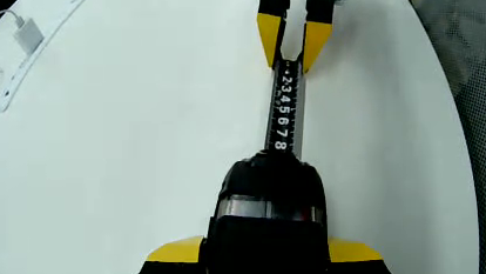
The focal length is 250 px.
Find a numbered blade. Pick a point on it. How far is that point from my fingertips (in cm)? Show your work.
Where the fingertips would meet: pixel (283, 234), depth ≈ 11.6 cm
Numbered blade: pixel (285, 111), depth ≈ 19.8 cm
Forward = object depth − fingertip depth = 19.8 − 11.6 = 8.2 cm
Right of the fingertips ≈ 0.4 cm
Down from the fingertips ≈ -6.3 cm
Straight-line distance = √(forward² + right² + down²) = √(8.2² + 0.4² + (-6.3)²) = 10.3 cm
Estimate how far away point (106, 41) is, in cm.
25.9
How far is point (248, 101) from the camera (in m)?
0.209
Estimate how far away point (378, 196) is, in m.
0.166
